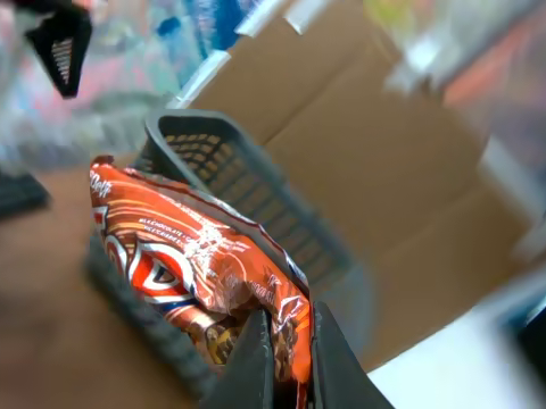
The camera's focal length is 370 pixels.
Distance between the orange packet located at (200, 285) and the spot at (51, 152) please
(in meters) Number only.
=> 1.147
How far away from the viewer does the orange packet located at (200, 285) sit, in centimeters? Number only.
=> 10.5
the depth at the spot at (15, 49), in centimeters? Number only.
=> 102.0
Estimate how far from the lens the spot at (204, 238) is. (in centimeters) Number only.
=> 10.8
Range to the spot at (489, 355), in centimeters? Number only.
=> 74.1
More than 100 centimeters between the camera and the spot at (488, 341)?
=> No
